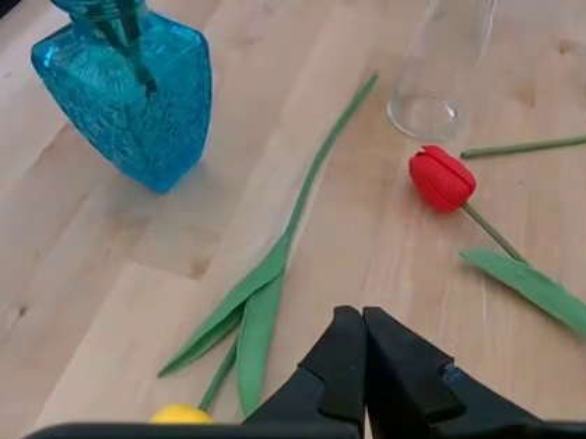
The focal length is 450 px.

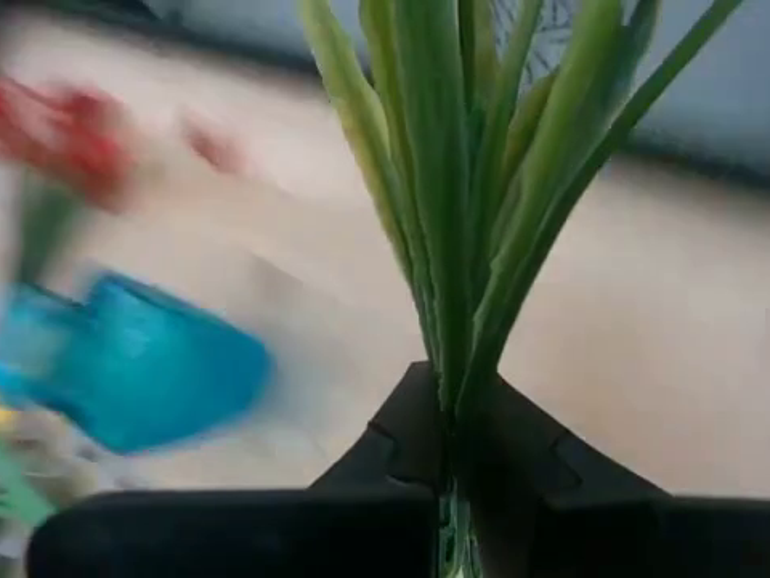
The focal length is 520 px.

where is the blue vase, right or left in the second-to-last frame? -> left
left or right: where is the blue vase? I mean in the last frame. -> left
